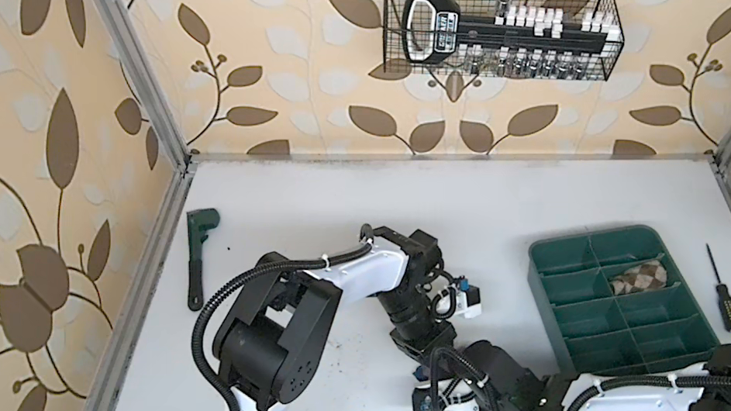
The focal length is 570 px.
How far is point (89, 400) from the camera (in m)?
0.95
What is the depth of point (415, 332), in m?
0.83
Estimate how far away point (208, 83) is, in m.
1.12
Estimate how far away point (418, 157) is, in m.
1.26
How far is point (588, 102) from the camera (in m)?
1.15
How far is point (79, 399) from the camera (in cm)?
92.1
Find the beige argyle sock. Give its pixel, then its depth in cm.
(649, 274), 96.0 cm
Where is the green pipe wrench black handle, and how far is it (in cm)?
(198, 219), 110.7 cm
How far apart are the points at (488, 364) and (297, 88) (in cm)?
69.8
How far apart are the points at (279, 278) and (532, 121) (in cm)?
76.8
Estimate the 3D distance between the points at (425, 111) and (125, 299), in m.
0.68
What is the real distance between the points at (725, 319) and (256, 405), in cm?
79.2
